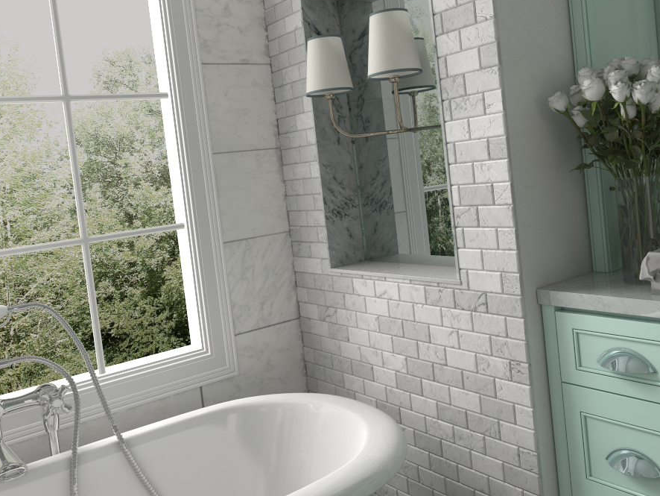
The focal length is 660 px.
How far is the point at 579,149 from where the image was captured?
210cm

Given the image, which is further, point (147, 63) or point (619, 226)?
point (147, 63)

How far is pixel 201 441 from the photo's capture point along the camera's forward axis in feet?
7.70

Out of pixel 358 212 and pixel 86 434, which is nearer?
pixel 86 434

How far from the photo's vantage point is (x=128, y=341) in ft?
25.2

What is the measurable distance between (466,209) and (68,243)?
4.62ft

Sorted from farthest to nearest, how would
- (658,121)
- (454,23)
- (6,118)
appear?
(6,118), (454,23), (658,121)

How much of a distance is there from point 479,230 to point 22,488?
1.58m

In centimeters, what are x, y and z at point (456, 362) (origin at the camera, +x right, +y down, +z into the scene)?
(41, 37, 220)

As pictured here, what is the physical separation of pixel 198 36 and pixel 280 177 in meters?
0.68

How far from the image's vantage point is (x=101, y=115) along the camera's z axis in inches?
291

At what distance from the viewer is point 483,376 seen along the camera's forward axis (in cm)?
211

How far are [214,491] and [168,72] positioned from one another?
1557 millimetres

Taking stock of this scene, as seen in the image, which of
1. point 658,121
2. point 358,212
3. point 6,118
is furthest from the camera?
point 6,118

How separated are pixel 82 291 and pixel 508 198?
6.37 meters

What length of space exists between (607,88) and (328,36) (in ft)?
3.28

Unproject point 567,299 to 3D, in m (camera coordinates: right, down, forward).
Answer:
(0.67, 0.15, 1.90)

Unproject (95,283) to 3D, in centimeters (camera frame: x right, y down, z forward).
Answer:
(-264, 39, 744)

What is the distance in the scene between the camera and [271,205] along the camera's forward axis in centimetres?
283

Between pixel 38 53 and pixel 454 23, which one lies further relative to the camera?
pixel 38 53

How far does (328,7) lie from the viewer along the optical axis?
2.64 m

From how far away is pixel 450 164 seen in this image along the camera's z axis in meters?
2.08

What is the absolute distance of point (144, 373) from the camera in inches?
99.5
